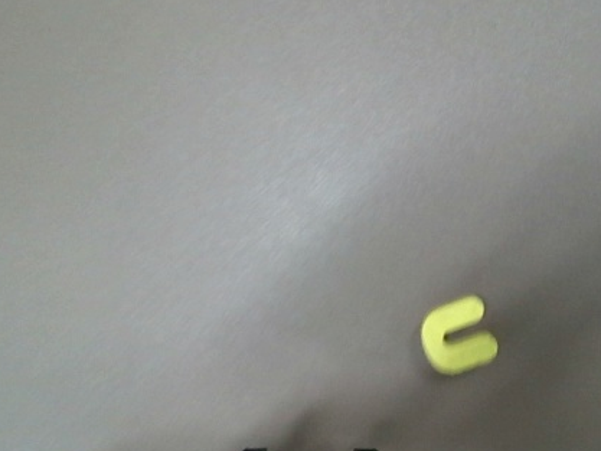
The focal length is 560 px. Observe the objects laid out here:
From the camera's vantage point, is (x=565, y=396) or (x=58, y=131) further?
(x=58, y=131)

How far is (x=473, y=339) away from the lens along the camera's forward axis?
0.623 ft

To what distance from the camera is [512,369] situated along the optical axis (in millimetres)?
192

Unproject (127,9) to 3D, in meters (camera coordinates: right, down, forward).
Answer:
(-0.062, -0.078, 0.214)

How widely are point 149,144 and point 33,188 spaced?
0.047 m

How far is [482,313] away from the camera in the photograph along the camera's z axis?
0.190 metres

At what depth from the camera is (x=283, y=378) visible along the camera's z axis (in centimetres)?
20.3

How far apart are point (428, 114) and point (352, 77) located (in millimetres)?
30

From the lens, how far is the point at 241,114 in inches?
8.17

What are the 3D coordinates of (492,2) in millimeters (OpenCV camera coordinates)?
(67, -78, 196)

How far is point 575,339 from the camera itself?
0.619ft

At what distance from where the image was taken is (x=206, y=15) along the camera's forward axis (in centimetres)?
21.0

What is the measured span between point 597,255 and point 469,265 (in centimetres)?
4.5

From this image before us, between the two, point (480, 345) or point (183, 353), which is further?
point (183, 353)

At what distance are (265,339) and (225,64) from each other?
3.97 inches

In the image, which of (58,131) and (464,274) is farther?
(58,131)

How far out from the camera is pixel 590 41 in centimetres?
19.1

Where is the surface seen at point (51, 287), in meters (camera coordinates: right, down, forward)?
(-0.094, 0.024, 0.217)

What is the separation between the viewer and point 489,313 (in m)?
0.193

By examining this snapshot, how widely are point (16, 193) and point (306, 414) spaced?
13.7cm

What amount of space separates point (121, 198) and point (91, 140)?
0.024 m
